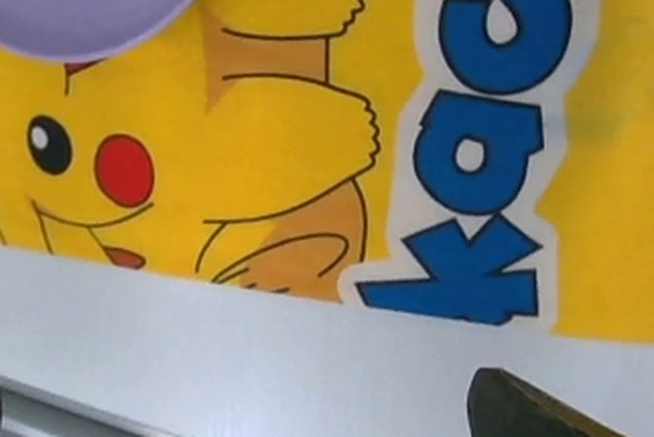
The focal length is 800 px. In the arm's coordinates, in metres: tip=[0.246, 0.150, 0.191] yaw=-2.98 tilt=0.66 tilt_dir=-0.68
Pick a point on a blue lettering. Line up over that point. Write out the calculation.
Blue lettering: pixel (502, 127)
Going straight down, the gripper lands at: (458, 163)
Error right in the picture ~ 0.015 m
Error up in the picture ~ 0.016 m
Picture right, in the arm's axes = (cos(yaw), sin(yaw)) = (cos(-2.98), sin(-2.98)) = (-0.987, -0.161)
Picture up, in the arm's axes = (-sin(yaw), cos(yaw)) = (0.161, -0.987)
Move = error right * picture right + error up * picture up = 0.015 * (-0.987, -0.161) + 0.016 * (0.161, -0.987) = (-0.012, -0.018) m
New position = tip + move = (0.246, 0.150) + (-0.012, -0.018) = (0.234, 0.132) m
Distance to move = sqrt((-0.012)**2 + (-0.018)**2) = 0.022 m
Lined up before the move (within 0.02 m)? 0.022 >= 0.02, so no
